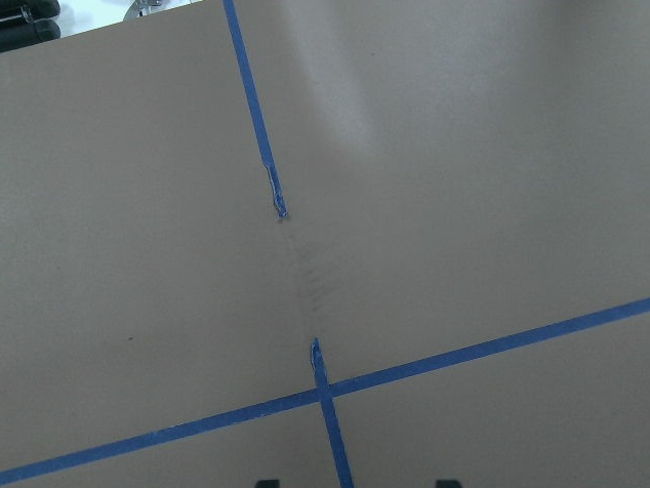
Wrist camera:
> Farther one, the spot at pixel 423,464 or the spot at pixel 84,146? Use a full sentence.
Comparing how far the spot at pixel 423,464 and the spot at pixel 84,146 are from the camera, the farther is the spot at pixel 84,146.
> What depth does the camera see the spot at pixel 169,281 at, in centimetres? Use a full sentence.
The spot at pixel 169,281 lies at roughly 40.5 cm from the camera.
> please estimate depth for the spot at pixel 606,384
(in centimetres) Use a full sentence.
The camera is separated from the spot at pixel 606,384 by 35.5 cm.
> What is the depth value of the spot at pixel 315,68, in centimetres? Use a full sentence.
The spot at pixel 315,68 appears at a camera distance of 45.8 cm.
